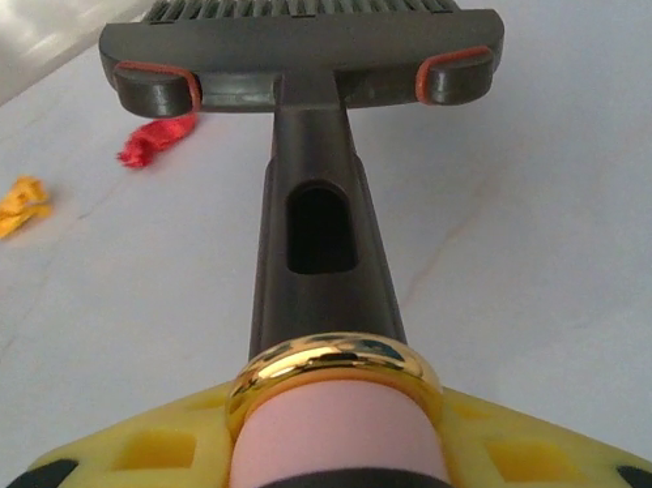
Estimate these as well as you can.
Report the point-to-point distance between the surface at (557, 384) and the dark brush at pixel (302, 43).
~15.6 centimeters
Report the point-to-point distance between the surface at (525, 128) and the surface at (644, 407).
~14.0 centimeters
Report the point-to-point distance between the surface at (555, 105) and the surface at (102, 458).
~25.7 centimeters
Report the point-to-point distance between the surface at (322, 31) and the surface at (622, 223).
~14.8 centimeters
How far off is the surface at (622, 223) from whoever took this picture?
~21.3 centimeters
